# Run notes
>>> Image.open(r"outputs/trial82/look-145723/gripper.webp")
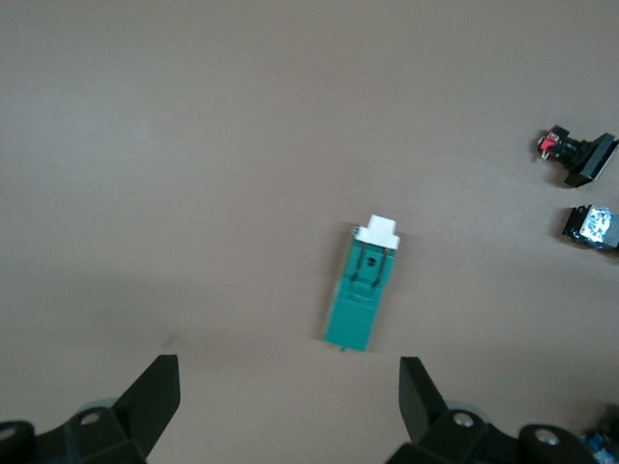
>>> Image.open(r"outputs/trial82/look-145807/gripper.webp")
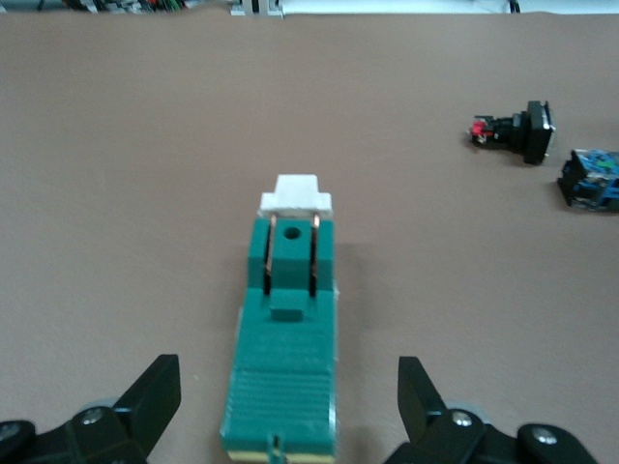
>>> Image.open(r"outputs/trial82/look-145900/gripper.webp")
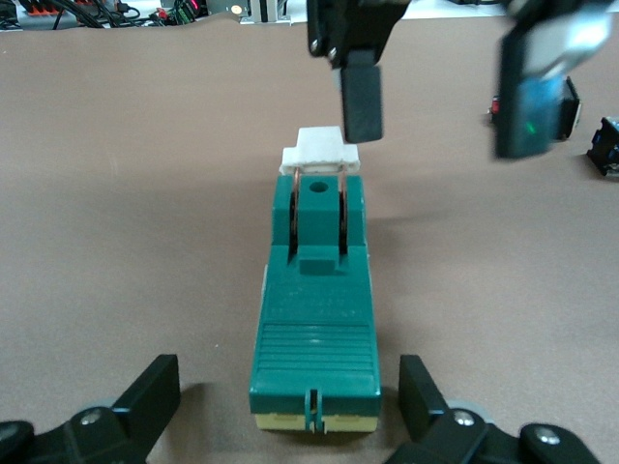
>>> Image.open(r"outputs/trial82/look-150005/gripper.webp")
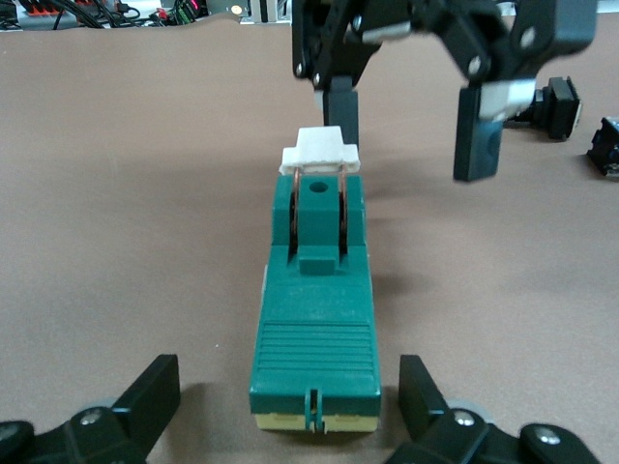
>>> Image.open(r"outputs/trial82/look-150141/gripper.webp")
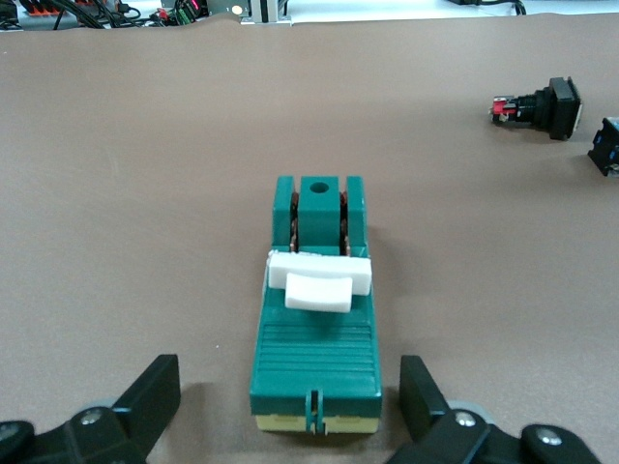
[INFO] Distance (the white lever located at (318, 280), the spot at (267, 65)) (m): 0.389
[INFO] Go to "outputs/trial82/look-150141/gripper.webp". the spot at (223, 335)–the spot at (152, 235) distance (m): 0.089
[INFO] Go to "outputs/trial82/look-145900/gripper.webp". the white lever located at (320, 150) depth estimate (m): 0.190
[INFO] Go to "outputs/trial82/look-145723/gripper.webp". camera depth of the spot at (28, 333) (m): 0.401
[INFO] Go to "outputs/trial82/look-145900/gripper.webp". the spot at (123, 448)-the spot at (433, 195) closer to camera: spot at (123, 448)
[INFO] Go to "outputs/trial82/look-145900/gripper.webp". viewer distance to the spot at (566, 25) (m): 0.130
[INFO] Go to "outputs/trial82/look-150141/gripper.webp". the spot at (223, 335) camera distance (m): 0.171
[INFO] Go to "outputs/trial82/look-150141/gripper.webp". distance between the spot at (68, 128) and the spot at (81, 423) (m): 0.320
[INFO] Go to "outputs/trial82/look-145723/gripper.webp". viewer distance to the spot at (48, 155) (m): 0.404
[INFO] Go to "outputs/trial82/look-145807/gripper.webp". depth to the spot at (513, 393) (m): 0.179
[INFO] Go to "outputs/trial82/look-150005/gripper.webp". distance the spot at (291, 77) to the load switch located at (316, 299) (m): 0.340
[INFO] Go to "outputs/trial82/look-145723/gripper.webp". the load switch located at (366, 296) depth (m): 0.367
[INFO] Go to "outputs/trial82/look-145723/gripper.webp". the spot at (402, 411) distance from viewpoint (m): 0.145
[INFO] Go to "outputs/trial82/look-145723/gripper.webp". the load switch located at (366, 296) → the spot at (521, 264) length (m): 0.176
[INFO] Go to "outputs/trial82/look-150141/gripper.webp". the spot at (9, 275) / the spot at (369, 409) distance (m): 0.203
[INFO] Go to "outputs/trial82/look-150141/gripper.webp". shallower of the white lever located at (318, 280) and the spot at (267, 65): white lever located at (318, 280)
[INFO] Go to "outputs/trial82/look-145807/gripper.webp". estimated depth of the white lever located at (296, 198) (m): 0.199
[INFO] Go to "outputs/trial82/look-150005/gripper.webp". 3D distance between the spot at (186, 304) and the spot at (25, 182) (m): 0.186
